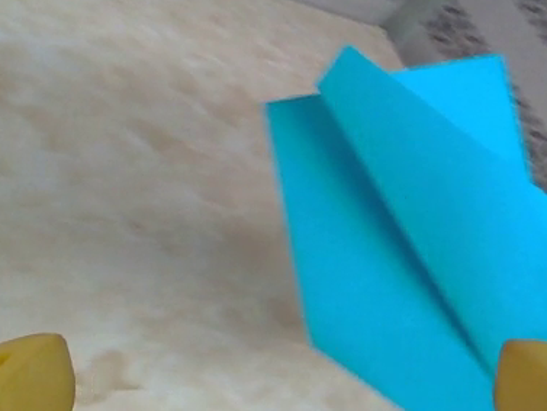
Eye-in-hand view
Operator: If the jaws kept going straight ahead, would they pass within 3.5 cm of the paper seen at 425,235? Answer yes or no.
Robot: no
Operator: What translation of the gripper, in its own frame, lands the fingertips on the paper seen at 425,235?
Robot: right 5.1 cm, down 4.3 cm and forward 10.2 cm
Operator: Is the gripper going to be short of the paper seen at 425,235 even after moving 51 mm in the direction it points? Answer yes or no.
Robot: yes
